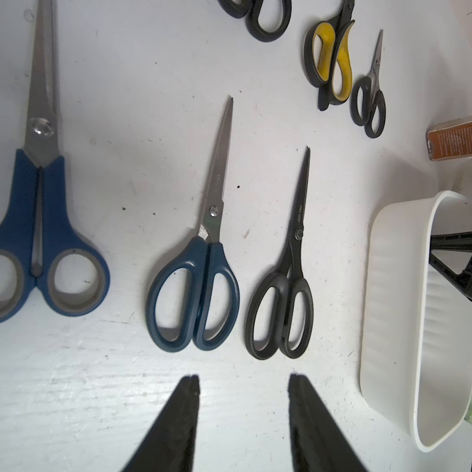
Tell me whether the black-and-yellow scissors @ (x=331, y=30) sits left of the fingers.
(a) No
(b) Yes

(a) No

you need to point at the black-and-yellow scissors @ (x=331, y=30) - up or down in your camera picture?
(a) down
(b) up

(b) up

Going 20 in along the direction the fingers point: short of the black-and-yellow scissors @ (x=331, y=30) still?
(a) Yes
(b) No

(b) No

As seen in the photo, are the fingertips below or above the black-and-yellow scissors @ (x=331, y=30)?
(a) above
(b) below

(b) below

